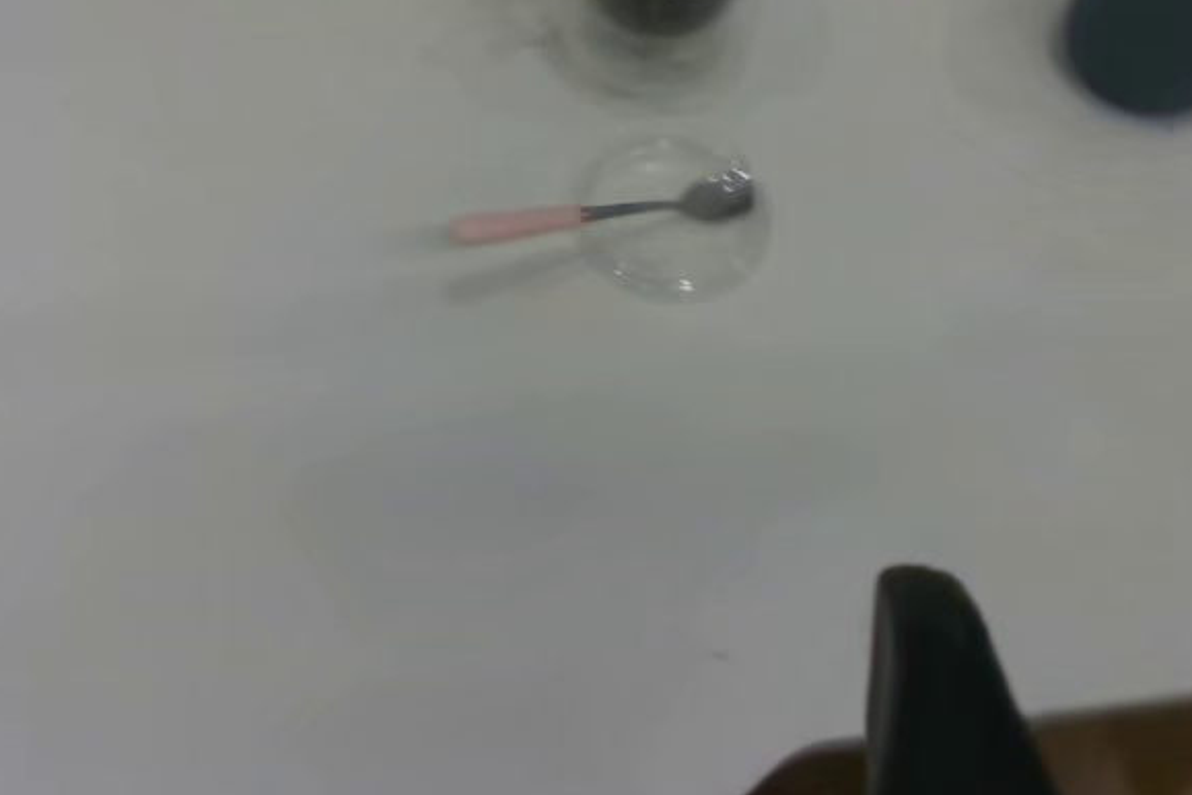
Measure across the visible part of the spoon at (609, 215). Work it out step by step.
Real size ≈ 13.6 cm
Edge pixels: (455, 242), (755, 190)
Size in the image = sqrt((755 - 455)^2 + (242 - 190)^2) = 304 px
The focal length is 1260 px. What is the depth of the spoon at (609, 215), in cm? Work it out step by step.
Depth = focal length * real size / size in the image = 1260 * 13.6 / 304 = 56.4 cm
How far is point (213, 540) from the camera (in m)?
0.48
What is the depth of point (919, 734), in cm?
9.3
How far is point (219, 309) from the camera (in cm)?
52.9
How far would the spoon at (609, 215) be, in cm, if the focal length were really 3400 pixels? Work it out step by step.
Depth = focal length * real size / size in the image = 3400 * 13.6 / 304 = 152.1 cm
